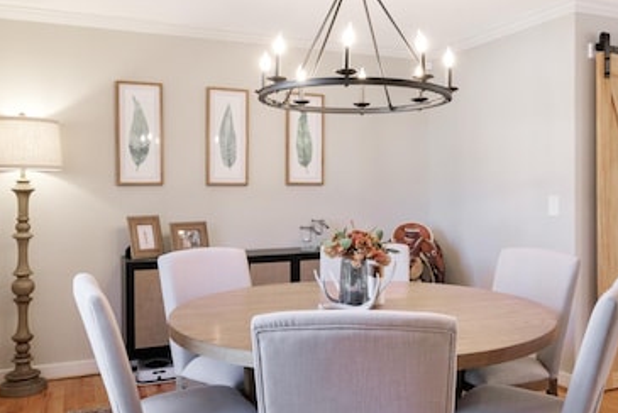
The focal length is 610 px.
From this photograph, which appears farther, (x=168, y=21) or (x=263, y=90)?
(x=168, y=21)

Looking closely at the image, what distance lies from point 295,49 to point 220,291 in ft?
7.58

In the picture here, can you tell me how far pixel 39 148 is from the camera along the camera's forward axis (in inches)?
143

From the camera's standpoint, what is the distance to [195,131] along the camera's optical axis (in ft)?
14.3

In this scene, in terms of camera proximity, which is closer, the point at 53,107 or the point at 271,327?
the point at 271,327

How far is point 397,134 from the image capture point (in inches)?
196

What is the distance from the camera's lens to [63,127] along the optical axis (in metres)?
4.07

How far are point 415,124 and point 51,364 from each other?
3.19 metres

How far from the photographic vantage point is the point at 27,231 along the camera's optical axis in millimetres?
3749

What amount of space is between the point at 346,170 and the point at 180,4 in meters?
1.77

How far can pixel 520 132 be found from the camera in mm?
3989

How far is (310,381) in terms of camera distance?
59.0 inches

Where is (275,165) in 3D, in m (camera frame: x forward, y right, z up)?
(4.60, -0.24, 0.31)

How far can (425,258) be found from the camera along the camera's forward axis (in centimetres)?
457

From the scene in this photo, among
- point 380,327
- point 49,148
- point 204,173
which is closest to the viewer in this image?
point 380,327

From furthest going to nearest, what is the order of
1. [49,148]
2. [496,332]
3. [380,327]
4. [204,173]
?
[204,173]
[49,148]
[496,332]
[380,327]

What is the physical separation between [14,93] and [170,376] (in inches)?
79.3

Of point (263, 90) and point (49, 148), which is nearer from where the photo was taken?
point (263, 90)

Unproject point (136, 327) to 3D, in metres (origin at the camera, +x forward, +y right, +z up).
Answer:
(3.94, -1.07, -0.75)

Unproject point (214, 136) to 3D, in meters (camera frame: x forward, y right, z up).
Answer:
(4.40, -0.66, 0.50)

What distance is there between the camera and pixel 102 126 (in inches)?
163

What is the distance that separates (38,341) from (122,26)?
6.90 feet

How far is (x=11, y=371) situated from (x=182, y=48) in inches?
92.7
